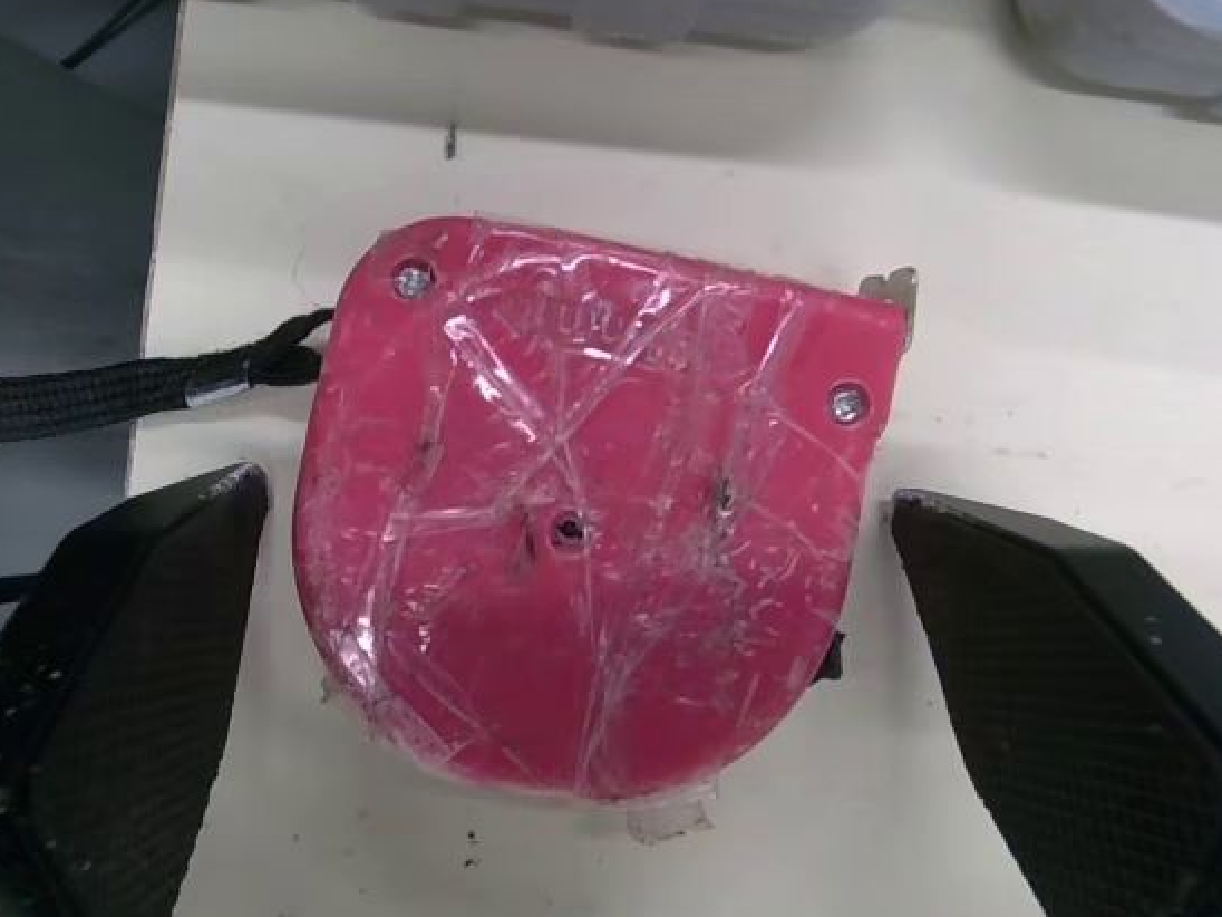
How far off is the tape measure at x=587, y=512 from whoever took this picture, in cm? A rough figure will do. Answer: Estimated at 9 centimeters.
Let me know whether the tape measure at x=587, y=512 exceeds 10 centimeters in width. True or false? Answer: False.
